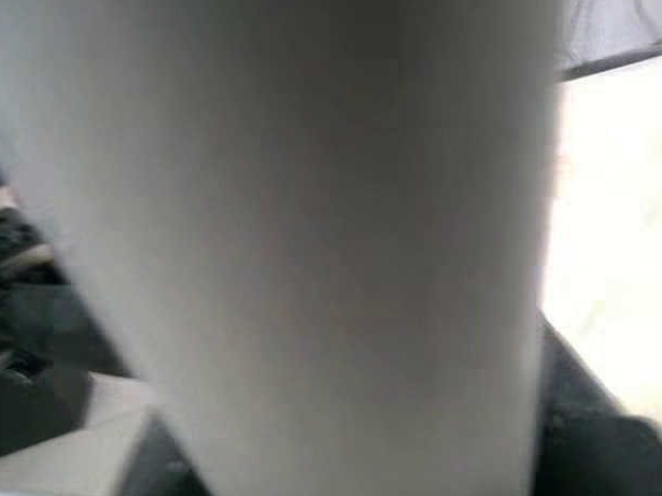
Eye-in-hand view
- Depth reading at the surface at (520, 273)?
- Roughly 0.046 meters.
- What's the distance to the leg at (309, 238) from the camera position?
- About 0.040 meters from the camera.
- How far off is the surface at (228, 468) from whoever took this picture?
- It's about 0.061 meters away.
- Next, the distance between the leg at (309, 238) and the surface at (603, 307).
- roughly 0.224 meters
